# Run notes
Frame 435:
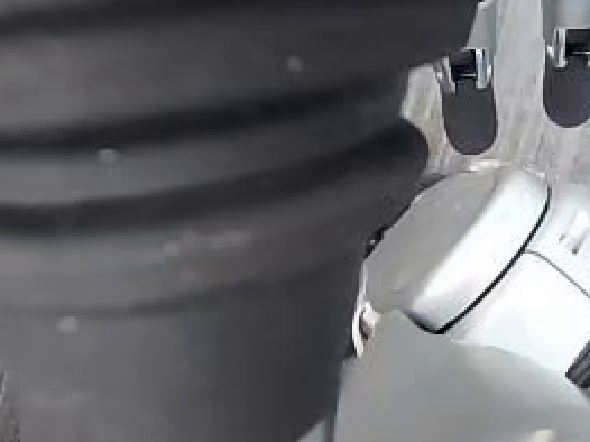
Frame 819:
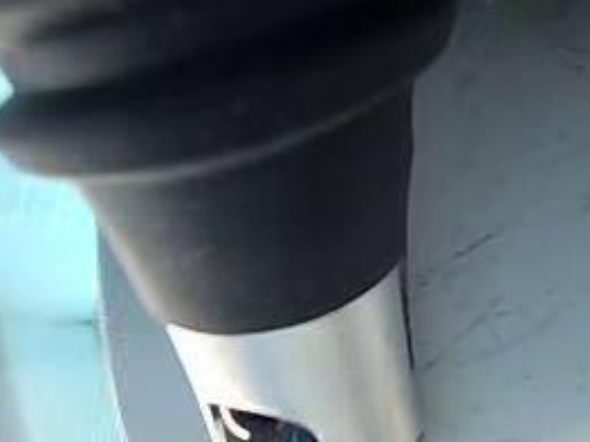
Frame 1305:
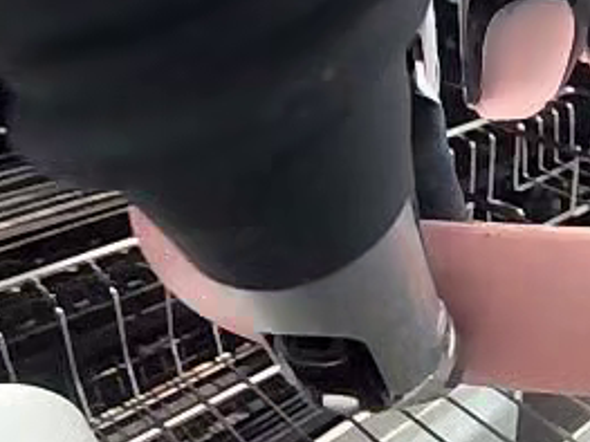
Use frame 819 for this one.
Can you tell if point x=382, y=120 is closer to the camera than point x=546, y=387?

yes

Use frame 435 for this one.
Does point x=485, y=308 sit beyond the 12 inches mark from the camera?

no

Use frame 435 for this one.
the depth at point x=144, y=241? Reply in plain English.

The distance between the camera and point x=144, y=241 comes out to 1.9 inches.

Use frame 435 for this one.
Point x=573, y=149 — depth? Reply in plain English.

The estimated depth of point x=573, y=149 from the camera is 21.0 inches.

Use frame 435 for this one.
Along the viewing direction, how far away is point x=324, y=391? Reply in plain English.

Seen from the camera, point x=324, y=391 lies at a depth of 2.5 inches.

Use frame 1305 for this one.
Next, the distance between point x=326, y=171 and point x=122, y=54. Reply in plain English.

A string stretched from point x=326, y=171 to point x=122, y=54 would measure 0.8 inches.

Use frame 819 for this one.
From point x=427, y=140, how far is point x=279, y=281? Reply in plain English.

In the real scene, point x=427, y=140 and point x=279, y=281 are separated by 1.1 inches, point to point.

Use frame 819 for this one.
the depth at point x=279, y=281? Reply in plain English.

The distance between the lens and point x=279, y=281 is 2.6 inches.

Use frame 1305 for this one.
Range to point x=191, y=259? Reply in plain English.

The distance between the lens and point x=191, y=259 is 3.0 inches.

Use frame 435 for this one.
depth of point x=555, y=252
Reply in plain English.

The distance from the camera to point x=555, y=252 is 8.7 inches.

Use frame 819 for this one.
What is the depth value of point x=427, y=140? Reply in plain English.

As far as I can tell, point x=427, y=140 is 3.2 inches from the camera.

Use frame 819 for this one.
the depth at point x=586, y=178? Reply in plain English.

The depth of point x=586, y=178 is 3.2 inches.

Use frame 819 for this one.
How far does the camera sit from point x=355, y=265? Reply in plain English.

In camera coordinates, point x=355, y=265 has a depth of 2.6 inches.

